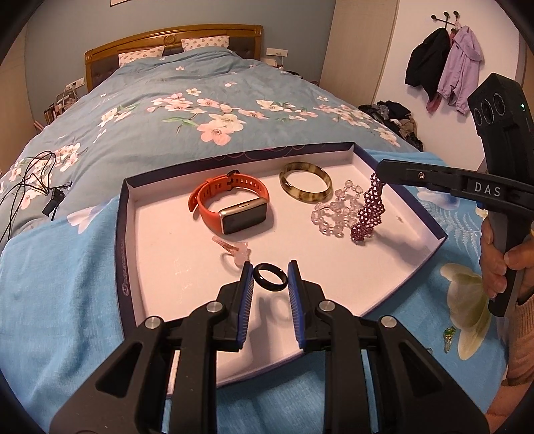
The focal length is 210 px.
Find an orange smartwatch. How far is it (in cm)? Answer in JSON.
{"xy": [242, 216], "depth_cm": 16.6}
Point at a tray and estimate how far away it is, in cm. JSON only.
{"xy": [171, 268], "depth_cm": 14.4}
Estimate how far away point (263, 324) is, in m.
0.128
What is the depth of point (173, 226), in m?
0.170
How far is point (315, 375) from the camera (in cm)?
10.5
